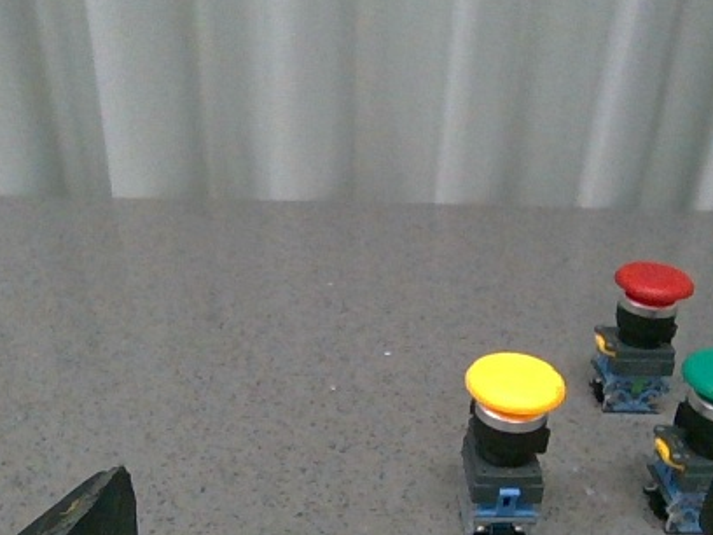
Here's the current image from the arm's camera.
The distance between the camera and the point at column 69, row 527 comes out to 8 centimetres.
The point at column 145, row 132 has a depth from the camera of 66 centimetres.
The depth of the point at column 591, row 44 is 64 centimetres.
The distance from the point at column 551, row 182 to the point at column 69, row 527 is 66 centimetres.
The point at column 269, row 81 lies at a distance from the point at column 145, row 132 of about 13 centimetres.
As for the point at column 107, row 249 and the point at column 269, row 81, the farther away is the point at column 269, row 81.
The camera depth at the point at column 551, row 182 is 69 centimetres.
The distance between the camera and the point at column 712, row 371 comes out to 28 centimetres.
